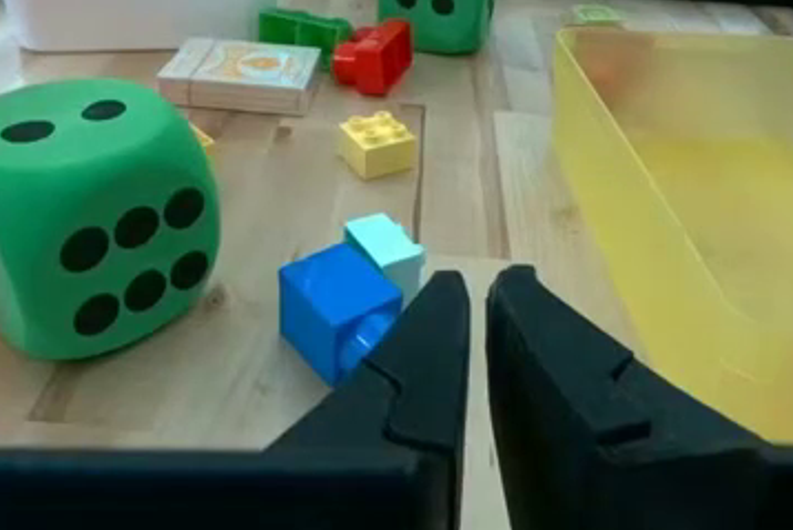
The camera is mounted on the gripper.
Question: On the horizontal interval spanning the centers of the small blue brick at column 340, row 300 and the green die at column 74, row 178, which end, left or right, is the small blue brick at column 340, row 300 at?
Answer: right

Question: In this frame rotated by 180 degrees, is the green die at column 74, row 178 to the right or left of the small blue brick at column 340, row 300?
Answer: right

